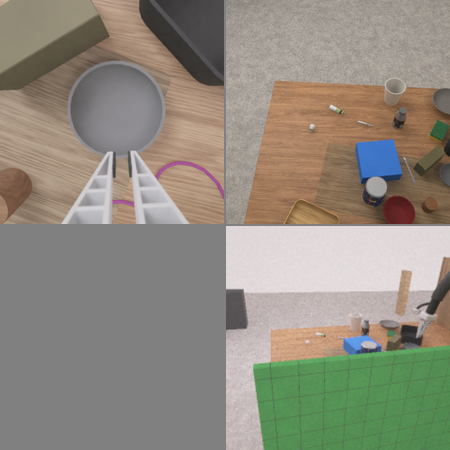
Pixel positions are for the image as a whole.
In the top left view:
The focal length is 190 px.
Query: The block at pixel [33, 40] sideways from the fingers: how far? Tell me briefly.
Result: Probably 6.4 cm left.
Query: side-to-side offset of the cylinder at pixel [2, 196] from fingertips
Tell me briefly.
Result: For the cylinder at pixel [2, 196]: 11.3 cm left.
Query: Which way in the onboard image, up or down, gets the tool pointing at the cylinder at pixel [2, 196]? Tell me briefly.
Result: Down, toward the cylinder at pixel [2, 196].
